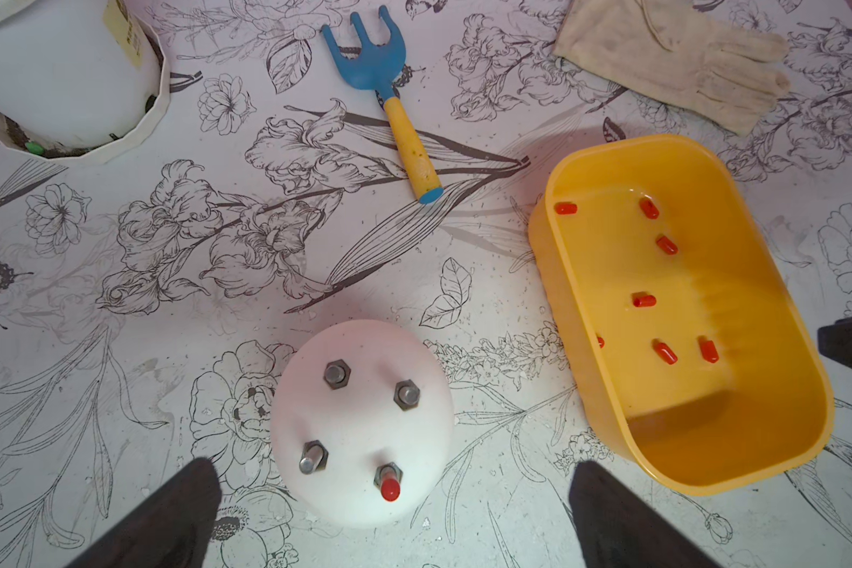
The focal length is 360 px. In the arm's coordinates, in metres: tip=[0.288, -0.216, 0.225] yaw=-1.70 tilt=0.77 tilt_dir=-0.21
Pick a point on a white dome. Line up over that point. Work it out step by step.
White dome: at (361, 423)
Where the gripper would land: (381, 439)
Error right in the picture ≈ -0.010 m
Error up in the picture ≈ 0.008 m
Picture right, in the arm's axes = (cos(yaw), sin(yaw)) = (cos(-1.70), sin(-1.70)) = (-0.129, -0.992)
Picture up, in the arm's axes = (-sin(yaw), cos(yaw)) = (0.992, -0.129)
Move = error right × picture right + error up × picture up = -0.010 × (-0.129, -0.992) + 0.008 × (0.992, -0.129) = (0.009, 0.009) m
New position = tip + move = (0.288, -0.216) + (0.009, 0.009) = (0.297, -0.207) m
Length of the move = √(0.009² + 0.009²) = 0.013 m
Lined up already (within 0.02 m)? 0.013 < 0.02, so yes
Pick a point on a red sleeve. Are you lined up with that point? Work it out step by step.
Red sleeve: at (389, 487)
Where the gripper would land: (381, 439)
Error right in the picture ≈ 0.003 m
Error up in the picture ≈ -0.018 m
Picture right, in the arm's axes = (cos(yaw), sin(yaw)) = (cos(-1.70), sin(-1.70)) = (-0.129, -0.992)
Picture up, in the arm's axes = (-sin(yaw), cos(yaw)) = (0.992, -0.129)
Move = error right × picture right + error up × picture up = 0.003 × (-0.129, -0.992) + (-0.018) × (0.992, -0.129) = (-0.018, -0.001) m
New position = tip + move = (0.288, -0.216) + (-0.018, -0.001) = (0.270, -0.217) m
Length of the move = √((-0.018)² + (-0.001)²) = 0.018 m
Lined up (within 0.02 m)? 0.018 < 0.02, so yes
